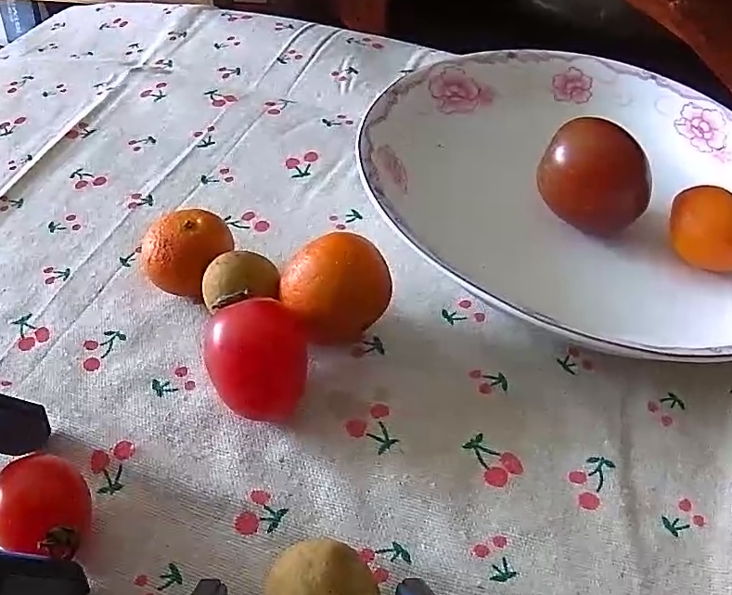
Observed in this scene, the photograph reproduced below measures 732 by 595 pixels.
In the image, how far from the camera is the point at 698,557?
16.6 cm

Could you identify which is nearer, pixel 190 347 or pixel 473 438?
pixel 473 438

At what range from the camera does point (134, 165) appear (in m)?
0.286

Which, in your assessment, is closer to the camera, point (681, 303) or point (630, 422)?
point (630, 422)

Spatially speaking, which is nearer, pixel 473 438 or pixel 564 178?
pixel 473 438

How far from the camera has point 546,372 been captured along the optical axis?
0.212 metres

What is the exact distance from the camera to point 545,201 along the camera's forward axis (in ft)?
0.817

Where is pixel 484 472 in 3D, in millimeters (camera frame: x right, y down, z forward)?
(34, 48, 187)

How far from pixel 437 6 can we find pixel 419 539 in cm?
37.1

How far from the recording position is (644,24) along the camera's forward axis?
381 millimetres

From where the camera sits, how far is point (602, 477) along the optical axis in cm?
18.5

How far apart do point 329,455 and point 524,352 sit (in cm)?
7.3

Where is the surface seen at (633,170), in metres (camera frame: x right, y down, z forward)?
(0.094, -0.048, 0.229)

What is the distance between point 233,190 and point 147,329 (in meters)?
0.078

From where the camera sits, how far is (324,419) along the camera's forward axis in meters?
0.199

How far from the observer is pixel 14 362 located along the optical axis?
210 mm

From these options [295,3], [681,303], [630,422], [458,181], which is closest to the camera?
[630,422]

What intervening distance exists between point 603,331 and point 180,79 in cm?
24.2

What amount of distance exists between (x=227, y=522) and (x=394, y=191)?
12.5cm

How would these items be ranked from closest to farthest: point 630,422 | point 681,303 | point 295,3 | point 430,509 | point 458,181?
1. point 430,509
2. point 630,422
3. point 681,303
4. point 458,181
5. point 295,3

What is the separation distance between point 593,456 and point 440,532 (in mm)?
53

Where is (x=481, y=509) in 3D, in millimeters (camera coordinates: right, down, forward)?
(32, 56, 178)

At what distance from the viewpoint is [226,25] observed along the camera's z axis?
36.8 cm
